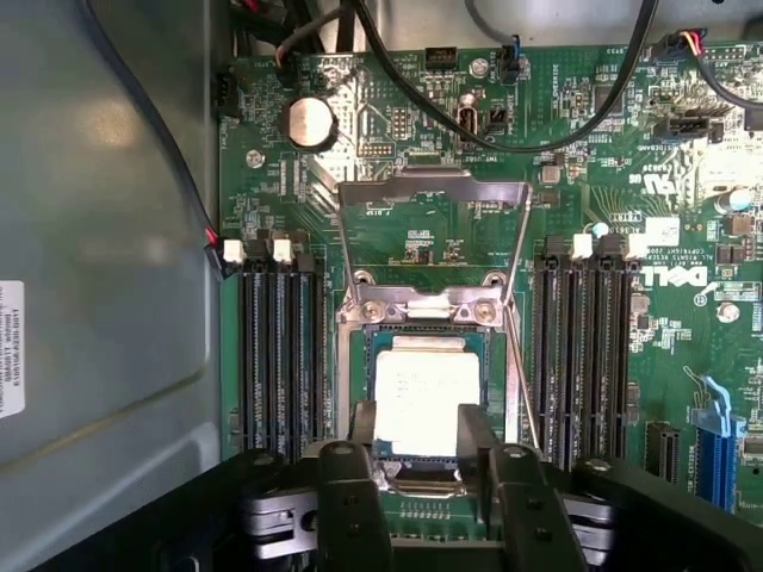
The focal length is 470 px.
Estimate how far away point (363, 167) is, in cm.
19.8
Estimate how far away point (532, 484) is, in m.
0.094
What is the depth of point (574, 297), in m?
0.189
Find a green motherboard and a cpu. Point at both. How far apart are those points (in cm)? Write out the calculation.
Green motherboard: pixel (595, 155), depth ≈ 18.9 cm
Cpu: pixel (423, 393), depth ≈ 19.1 cm
Difference across the image ≈ 11.9 cm
Depth difference = 19.1 − 18.9 = 0.2 cm
Straight-line distance = √(difference across the image² + depth difference²) = √(11.9² + 0.2²) = 11.9 cm
